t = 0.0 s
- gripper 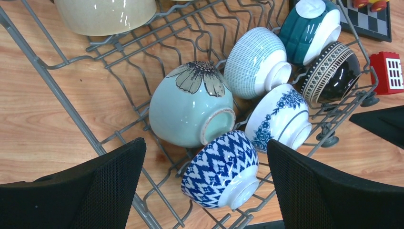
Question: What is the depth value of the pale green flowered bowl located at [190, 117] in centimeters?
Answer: The estimated depth of the pale green flowered bowl located at [190, 117] from the camera is 22.6 cm.

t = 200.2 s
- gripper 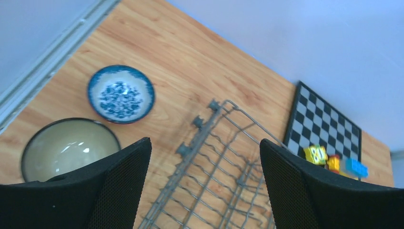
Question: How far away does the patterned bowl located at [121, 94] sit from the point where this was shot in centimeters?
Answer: The patterned bowl located at [121, 94] has a depth from the camera of 42.3 cm.

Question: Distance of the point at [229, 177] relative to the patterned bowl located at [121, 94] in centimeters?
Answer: The 3D distance between the patterned bowl located at [121, 94] and the point at [229, 177] comes to 30.5 cm.

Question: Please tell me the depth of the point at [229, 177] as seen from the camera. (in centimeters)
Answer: From the viewpoint of this photo, the point at [229, 177] is 48.8 cm away.

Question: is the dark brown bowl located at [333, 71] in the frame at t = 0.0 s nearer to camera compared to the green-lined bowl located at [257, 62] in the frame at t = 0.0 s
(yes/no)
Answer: no

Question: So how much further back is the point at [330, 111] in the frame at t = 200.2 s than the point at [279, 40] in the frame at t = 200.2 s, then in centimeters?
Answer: The range offset of the point at [330, 111] in the frame at t = 200.2 s beyond the point at [279, 40] in the frame at t = 200.2 s is 12.2 cm.

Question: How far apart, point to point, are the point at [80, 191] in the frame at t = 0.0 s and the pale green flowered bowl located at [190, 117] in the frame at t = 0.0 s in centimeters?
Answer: The 3D distance between the point at [80, 191] in the frame at t = 0.0 s and the pale green flowered bowl located at [190, 117] in the frame at t = 0.0 s comes to 15.8 cm.

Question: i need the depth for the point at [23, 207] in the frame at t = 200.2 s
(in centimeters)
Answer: The point at [23, 207] in the frame at t = 200.2 s is at a depth of 5.1 cm.

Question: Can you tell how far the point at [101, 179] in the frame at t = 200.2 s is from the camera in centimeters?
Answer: The point at [101, 179] in the frame at t = 200.2 s has a depth from the camera of 8.0 cm.

